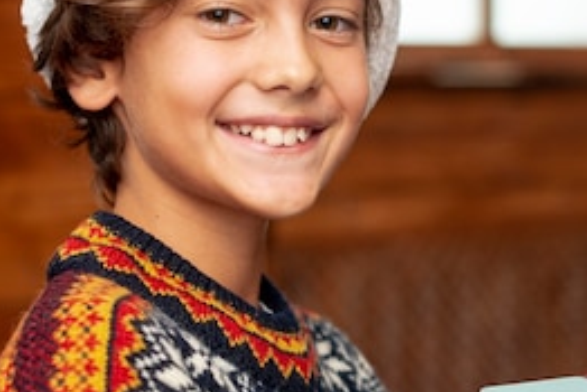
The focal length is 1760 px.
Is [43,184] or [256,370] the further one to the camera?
[43,184]

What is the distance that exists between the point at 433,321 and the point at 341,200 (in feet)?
0.87

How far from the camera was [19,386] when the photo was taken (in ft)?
3.08

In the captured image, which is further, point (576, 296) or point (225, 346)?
point (576, 296)

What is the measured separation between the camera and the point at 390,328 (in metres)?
2.77

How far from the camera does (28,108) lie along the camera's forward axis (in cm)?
234

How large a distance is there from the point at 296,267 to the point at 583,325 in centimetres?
60

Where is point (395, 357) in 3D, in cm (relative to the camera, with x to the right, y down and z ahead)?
(16, 25, 277)

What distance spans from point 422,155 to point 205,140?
1.77 meters

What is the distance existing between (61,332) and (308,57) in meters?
0.23

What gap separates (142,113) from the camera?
1.07 meters

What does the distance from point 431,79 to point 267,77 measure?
1.78m

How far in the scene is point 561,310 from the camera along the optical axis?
2.96 m

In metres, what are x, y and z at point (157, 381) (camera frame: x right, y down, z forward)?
(-0.07, 0.10, 0.92)

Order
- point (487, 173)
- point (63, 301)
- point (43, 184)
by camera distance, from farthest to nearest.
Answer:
point (487, 173) → point (43, 184) → point (63, 301)

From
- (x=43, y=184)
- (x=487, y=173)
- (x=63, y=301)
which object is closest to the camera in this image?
(x=63, y=301)

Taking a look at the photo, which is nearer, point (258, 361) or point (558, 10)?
point (258, 361)

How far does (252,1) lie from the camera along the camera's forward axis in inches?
40.7

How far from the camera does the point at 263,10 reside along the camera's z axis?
1.04 m

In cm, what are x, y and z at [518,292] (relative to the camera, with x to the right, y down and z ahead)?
(37, 16, 291)

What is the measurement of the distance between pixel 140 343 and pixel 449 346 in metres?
1.94

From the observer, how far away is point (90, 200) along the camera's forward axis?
2.40 meters

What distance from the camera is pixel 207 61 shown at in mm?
1031
